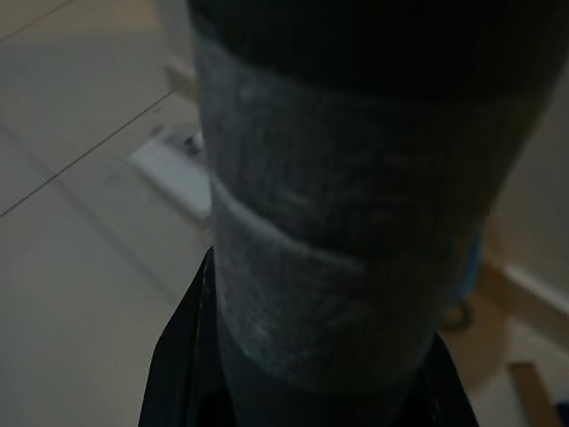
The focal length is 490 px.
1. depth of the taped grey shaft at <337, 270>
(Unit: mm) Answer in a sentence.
The depth of the taped grey shaft at <337, 270> is 48 mm.
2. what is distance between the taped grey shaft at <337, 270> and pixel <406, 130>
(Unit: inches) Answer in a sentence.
The taped grey shaft at <337, 270> and pixel <406, 130> are 0.6 in apart.
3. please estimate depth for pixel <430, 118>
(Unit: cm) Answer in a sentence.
Along the camera's viewing axis, pixel <430, 118> is 4.0 cm out.
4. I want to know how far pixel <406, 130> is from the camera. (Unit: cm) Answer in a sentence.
The distance from the camera to pixel <406, 130> is 4.0 cm.
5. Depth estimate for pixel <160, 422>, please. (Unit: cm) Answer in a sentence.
The distance between the lens and pixel <160, 422> is 6.1 cm.
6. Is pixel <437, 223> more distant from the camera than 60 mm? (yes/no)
no
